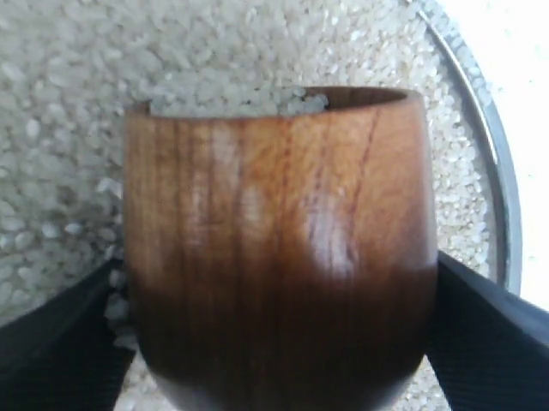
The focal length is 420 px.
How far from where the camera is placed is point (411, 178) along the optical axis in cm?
7.8

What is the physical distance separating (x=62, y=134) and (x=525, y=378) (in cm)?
11.5

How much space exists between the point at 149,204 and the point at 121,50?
60 millimetres

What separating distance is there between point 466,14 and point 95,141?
0.153 meters

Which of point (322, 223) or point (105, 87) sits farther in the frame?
point (105, 87)

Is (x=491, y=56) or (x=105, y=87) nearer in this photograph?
(x=105, y=87)

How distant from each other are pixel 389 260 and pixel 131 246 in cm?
4.9

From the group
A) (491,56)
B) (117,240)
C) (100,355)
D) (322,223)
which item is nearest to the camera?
(322,223)

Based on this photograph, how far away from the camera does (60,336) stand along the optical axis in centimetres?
7.7

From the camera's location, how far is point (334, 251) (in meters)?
0.071

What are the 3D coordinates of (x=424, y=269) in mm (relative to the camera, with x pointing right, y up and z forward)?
(30, -16, 85)

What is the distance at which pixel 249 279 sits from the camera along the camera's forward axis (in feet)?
0.230

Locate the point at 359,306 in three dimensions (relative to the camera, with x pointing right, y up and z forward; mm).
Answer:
(15, -21, 75)

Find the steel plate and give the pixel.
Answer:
[508,215]

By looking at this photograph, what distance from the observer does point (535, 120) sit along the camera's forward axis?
19.1 cm

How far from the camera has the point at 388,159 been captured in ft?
0.241

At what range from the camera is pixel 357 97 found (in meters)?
0.113

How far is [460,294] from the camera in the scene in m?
0.090
